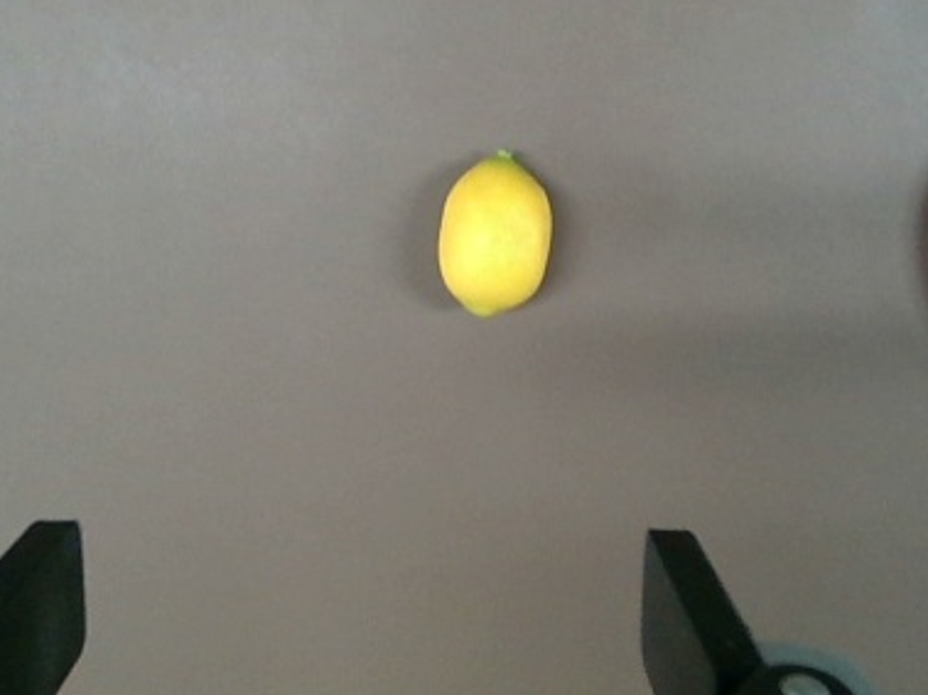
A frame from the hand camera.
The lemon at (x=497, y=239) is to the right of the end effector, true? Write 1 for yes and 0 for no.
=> 1
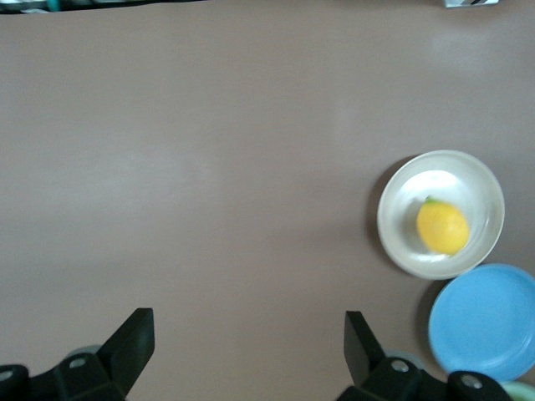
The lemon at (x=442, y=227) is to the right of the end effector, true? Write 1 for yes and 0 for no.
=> 1
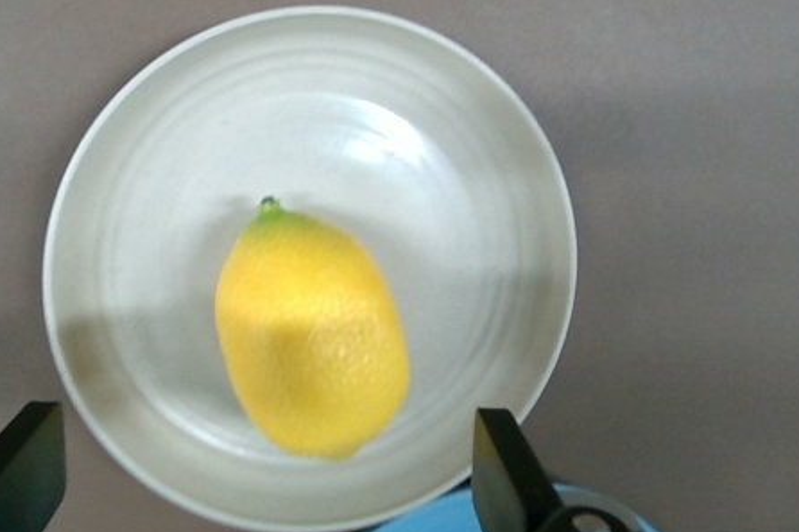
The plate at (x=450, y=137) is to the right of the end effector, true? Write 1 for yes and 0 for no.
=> 1
